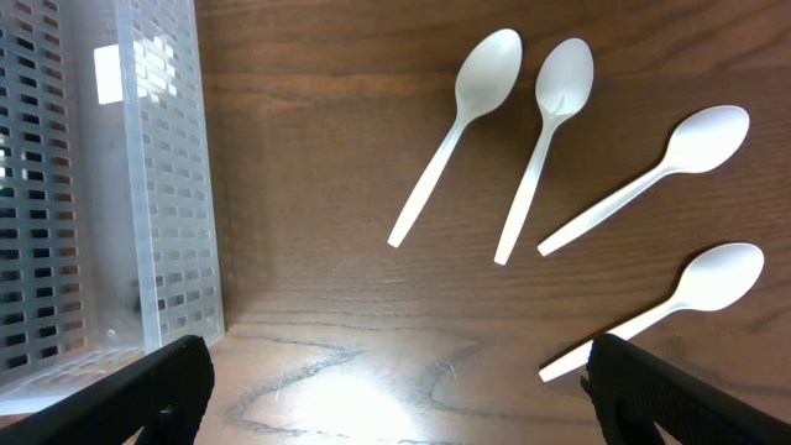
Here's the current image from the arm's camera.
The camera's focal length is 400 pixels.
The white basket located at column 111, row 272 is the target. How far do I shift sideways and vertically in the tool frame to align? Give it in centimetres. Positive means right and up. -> [-21.2, -8.8]
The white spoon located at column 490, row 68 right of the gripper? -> Yes
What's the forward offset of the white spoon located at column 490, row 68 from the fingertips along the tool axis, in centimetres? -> 22.2
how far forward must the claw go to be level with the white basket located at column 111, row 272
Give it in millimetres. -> 182
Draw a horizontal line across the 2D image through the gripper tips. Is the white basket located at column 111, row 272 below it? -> No
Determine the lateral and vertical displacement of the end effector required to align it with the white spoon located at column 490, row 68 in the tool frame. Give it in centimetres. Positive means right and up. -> [6.6, 5.2]
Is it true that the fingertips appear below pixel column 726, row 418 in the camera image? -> No
